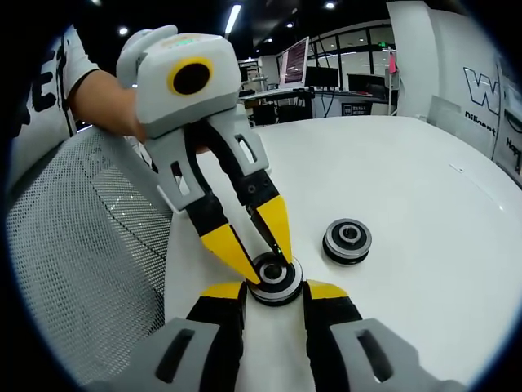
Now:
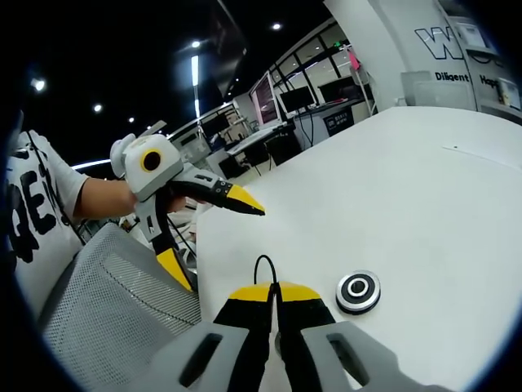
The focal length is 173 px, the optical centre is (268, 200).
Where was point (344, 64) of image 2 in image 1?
[381, 64]
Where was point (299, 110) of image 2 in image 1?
[321, 88]
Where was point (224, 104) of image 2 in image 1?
[249, 59]
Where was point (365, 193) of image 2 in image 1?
[368, 165]
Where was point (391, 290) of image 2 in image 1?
[380, 253]
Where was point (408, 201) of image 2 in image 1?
[407, 186]
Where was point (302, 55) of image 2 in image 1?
[343, 40]
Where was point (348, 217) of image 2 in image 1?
[347, 178]
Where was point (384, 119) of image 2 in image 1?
[404, 123]
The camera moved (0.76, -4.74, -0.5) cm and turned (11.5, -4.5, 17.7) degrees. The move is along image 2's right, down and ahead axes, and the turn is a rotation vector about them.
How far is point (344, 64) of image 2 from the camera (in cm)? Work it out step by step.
Match in image 1: (381, 64)
Lens distortion: too large to triangulate
Depth by eye ≈ 240.2 cm
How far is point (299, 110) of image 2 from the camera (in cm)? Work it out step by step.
Match in image 1: (321, 88)
Lens distortion: too large to triangulate
Depth by eye ≈ 244.2 cm
